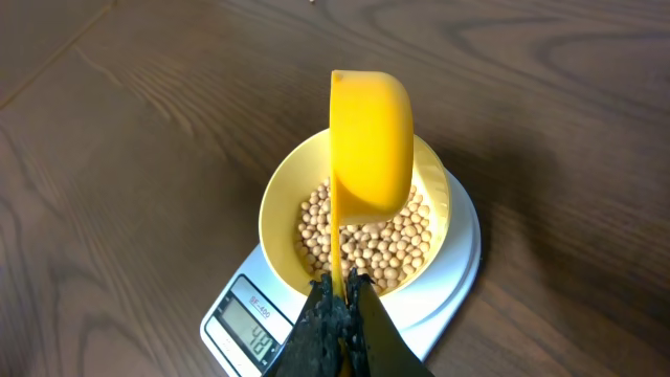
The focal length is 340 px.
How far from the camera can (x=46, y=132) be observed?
55.1 centimetres

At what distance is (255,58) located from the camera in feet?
1.47

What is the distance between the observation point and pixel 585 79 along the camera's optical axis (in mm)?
279

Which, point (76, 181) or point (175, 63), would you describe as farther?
point (175, 63)

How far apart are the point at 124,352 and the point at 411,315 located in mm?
269

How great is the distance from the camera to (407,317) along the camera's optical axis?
209mm

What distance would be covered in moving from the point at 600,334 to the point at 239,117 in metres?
0.38

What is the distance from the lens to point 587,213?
23.2 centimetres

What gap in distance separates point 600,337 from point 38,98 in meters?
0.86

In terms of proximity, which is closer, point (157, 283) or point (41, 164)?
point (157, 283)

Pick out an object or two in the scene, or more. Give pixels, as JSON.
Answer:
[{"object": "bright yellow long-handled plastic scoop", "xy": [372, 148]}]

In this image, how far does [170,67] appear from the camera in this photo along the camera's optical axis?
20.21 inches

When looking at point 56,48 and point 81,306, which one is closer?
point 81,306

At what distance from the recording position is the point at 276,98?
397mm

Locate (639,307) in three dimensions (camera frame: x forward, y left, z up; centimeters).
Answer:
(20.0, -18.2, -7.2)

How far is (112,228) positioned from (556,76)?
47.9 cm

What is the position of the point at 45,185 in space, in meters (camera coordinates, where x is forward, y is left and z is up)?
(0.479, 0.407, 0.001)

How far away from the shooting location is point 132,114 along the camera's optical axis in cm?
48.8
